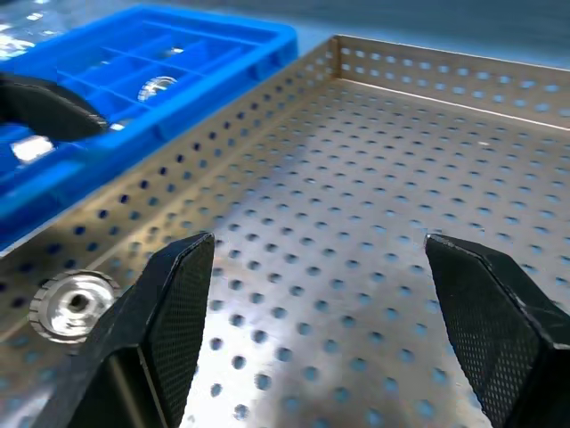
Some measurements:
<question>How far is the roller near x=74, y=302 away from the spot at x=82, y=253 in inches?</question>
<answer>1.1 in.</answer>
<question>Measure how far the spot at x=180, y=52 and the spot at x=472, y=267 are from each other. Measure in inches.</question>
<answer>13.2 in.</answer>
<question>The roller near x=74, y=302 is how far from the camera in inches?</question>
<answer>7.1 in.</answer>
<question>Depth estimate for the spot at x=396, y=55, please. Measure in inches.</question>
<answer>11.5 in.</answer>
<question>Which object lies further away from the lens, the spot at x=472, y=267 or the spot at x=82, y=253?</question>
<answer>The spot at x=82, y=253.</answer>
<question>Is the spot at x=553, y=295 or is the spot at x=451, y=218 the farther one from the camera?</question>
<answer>The spot at x=451, y=218.</answer>
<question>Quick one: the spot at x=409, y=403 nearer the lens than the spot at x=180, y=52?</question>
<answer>Yes.</answer>
